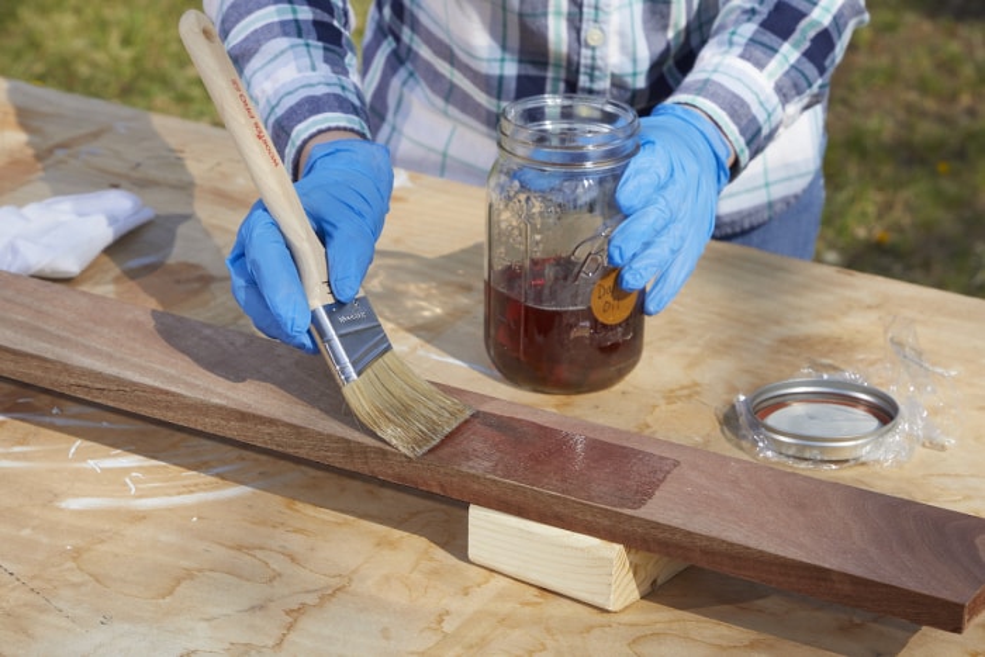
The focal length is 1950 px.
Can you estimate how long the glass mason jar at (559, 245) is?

0.172 meters

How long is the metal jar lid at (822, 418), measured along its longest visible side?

0.086 meters

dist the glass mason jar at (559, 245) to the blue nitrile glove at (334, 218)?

0.134 meters

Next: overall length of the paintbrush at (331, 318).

0.270 meters

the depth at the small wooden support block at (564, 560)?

1.013 meters

